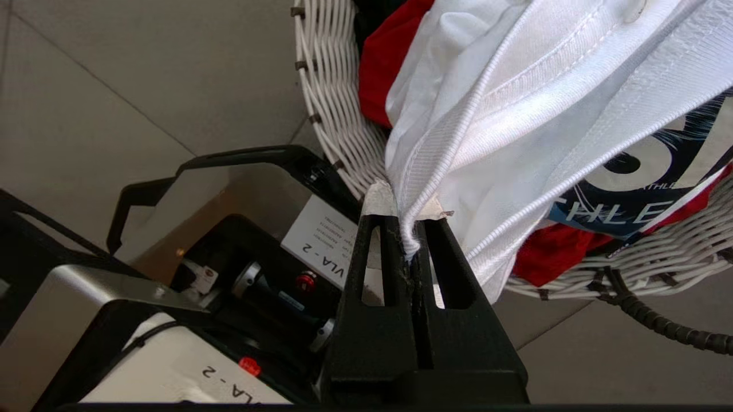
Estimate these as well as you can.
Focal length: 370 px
The camera depth at pixel (66,154) is 91.0 centimeters.
Looking at pixel (229,16) and the basket @ (332,86), the one further back is pixel (229,16).
In this image, the depth of pixel (690,319) is roughly 59.7 centimeters.
Looking through the camera, pixel (32,332) is about 31.0 centimeters away.
Along the camera's viewing axis, pixel (99,111) is 81.0 centimeters out.
Pixel (184,31) appears at a camera distance of 65.7 centimeters.
Seen from the camera, pixel (580,357) lies at a depth of 70.2 centimeters.
Pixel (32,332) lies at a distance from the basket @ (332,86) of about 32.6 centimeters.
